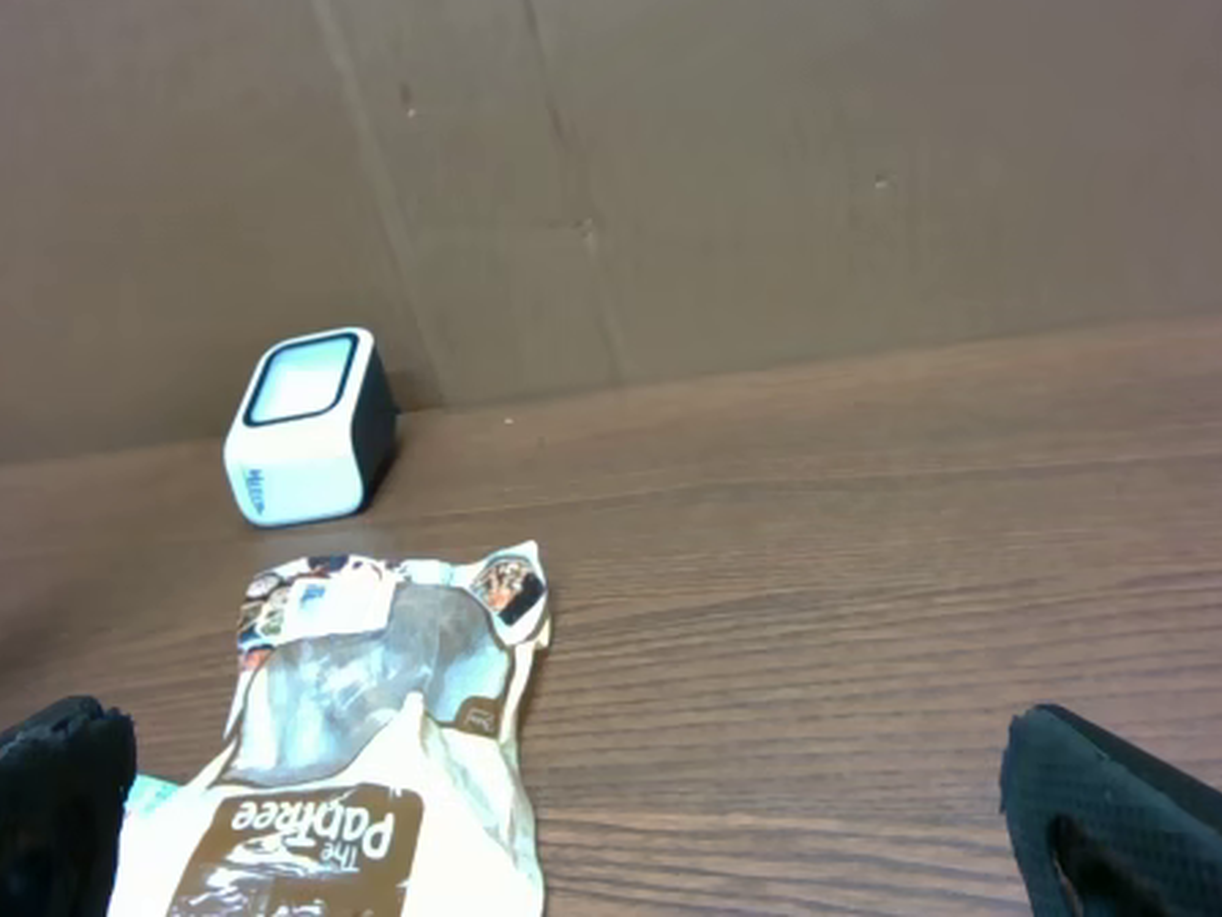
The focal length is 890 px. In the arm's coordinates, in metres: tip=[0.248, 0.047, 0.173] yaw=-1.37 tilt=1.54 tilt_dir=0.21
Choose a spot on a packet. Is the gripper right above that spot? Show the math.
Packet: pixel (353, 817)
Where the gripper would land: below the picture
Offset right in the picture ≈ -0.113 m
Offset up in the picture ≈ 0.130 m
Picture right, in the arm's axes = (cos(yaw), sin(yaw)) = (cos(-1.37), sin(-1.37)) = (0.199, -0.980)
Picture up, in the arm's axes = (-sin(yaw), cos(yaw)) = (0.980, 0.199)
Move = offset right · picture right + offset up · picture up = -0.113 · (0.199, -0.980) + 0.130 · (0.980, 0.199) = (0.105, 0.137) m
New position = tip + move = (0.248, 0.047) + (0.105, 0.137) = (0.353, 0.184) m
Distance to move = √(0.105² + 0.137²) = 0.173 m
Lined up (within 0.02 m)? 0.173 ≥ 0.02, so no
